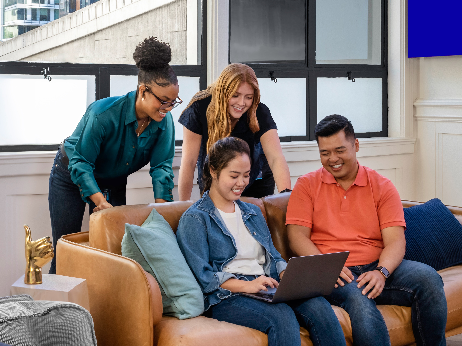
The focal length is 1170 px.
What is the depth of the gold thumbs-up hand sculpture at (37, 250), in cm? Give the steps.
Edge pixels: (26, 225), (27, 284)
Real span ≈ 19.0 cm
Apparent span = √((27 - 26)² + (284 - 225)²) = 59 px
Depth = focal length · real span / apparent span = 1170 · 19.0 / 59 = 376.8 cm
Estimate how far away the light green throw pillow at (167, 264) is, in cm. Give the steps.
Edge pixels: (127, 223), (181, 319)
Real span ≈ 36.4 cm
Apparent span = √((181 - 127)² + (319 - 223)²) = 110 px
Depth = focal length · real span / apparent span = 1170 · 36.4 / 110 = 387.2 cm
